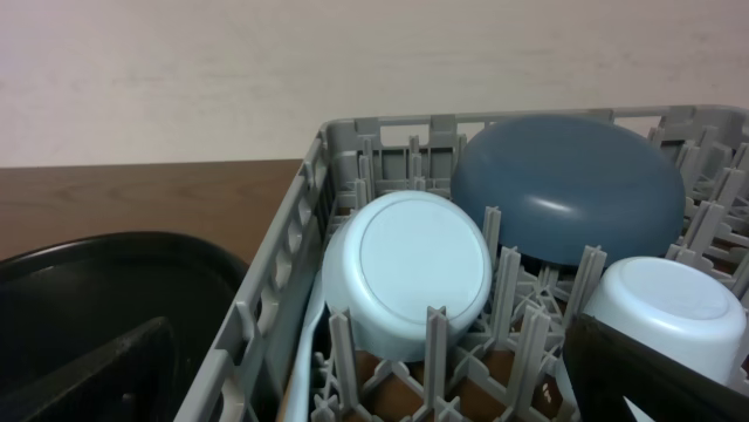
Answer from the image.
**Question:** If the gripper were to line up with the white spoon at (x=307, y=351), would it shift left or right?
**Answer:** Left

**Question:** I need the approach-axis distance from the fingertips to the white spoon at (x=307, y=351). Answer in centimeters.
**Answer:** ~12.8 cm

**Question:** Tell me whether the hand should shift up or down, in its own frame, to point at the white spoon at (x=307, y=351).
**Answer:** Down

